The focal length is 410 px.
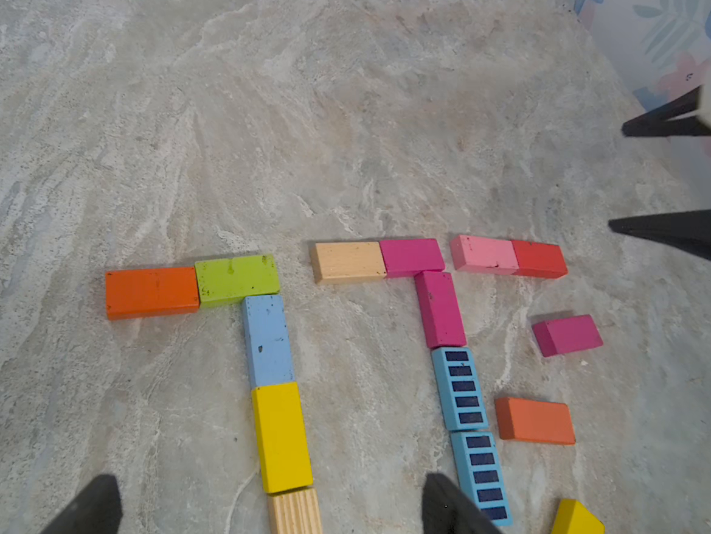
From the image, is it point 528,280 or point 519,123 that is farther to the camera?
point 519,123

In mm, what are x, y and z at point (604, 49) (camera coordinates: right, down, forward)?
(394, -336, 762)

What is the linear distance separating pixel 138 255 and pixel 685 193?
681mm

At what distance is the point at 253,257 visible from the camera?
301 millimetres

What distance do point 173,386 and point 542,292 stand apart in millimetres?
354

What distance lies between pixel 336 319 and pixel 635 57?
691mm

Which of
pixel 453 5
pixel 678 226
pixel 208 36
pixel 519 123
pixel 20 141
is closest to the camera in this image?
pixel 20 141

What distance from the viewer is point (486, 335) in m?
0.392

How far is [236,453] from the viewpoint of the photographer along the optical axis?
0.261m

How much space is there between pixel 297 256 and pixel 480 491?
0.209 meters

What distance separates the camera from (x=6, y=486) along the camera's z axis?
7.79 inches

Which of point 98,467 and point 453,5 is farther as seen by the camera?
point 453,5

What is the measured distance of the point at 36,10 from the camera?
0.311 meters

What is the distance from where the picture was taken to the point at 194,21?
384mm

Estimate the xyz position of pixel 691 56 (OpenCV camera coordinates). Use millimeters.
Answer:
(464, -282, 688)

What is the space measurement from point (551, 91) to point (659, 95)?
22.8cm

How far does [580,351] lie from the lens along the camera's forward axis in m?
0.435

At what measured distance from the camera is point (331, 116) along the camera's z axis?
1.356 feet

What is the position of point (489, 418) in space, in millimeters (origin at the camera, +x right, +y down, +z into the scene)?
(102, 114, 361)

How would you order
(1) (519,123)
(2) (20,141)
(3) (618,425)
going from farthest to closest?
(1) (519,123), (3) (618,425), (2) (20,141)

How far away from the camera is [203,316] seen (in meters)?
0.283

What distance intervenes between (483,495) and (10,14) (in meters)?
0.528

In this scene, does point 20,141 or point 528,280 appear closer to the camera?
point 20,141
